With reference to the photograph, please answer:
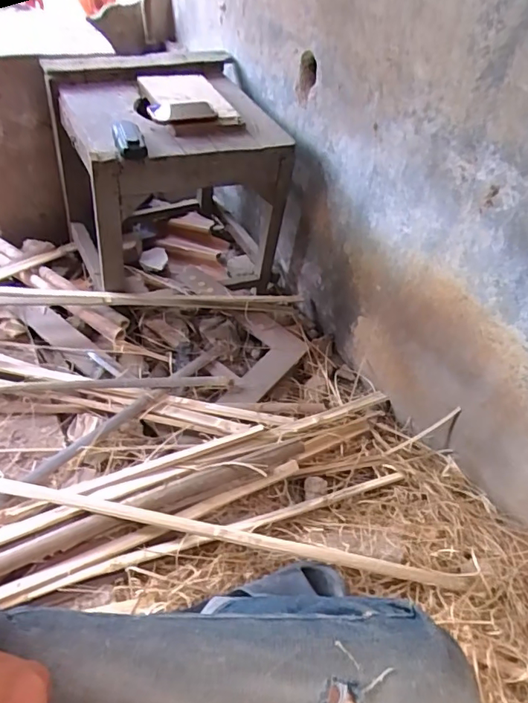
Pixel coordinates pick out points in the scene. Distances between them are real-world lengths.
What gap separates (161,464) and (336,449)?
0.346m

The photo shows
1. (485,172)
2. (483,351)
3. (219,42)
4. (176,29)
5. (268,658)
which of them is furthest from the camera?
(176,29)

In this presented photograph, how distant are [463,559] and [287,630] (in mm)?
579

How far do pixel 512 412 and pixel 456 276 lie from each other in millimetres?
250

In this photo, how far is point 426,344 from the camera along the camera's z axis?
0.985 meters

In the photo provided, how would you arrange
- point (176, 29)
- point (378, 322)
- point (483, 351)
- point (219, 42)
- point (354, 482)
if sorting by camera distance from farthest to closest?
point (176, 29) → point (219, 42) → point (378, 322) → point (354, 482) → point (483, 351)

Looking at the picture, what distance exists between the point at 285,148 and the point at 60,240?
2.279 ft

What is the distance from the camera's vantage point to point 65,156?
1.275 metres

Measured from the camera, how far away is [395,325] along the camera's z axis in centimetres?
105.7

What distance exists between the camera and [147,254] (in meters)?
1.456

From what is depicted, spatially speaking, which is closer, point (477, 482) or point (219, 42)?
point (477, 482)

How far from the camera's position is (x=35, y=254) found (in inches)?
53.53

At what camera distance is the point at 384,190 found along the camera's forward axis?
3.185 feet

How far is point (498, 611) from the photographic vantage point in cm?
78.7

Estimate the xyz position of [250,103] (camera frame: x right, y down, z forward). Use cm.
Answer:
(-3.2, -60.3, 122.8)

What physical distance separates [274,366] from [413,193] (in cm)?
45.5

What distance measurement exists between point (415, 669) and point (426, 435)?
734 mm

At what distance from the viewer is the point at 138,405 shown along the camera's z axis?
103.6cm

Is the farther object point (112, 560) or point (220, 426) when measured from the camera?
point (220, 426)

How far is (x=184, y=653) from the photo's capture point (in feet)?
1.163

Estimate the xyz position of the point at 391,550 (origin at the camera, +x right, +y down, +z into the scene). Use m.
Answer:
(0.212, 0.331, 0.841)

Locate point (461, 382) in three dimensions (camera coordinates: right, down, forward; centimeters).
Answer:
(36.3, 5.7, 92.9)

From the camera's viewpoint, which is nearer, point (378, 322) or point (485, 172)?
point (485, 172)
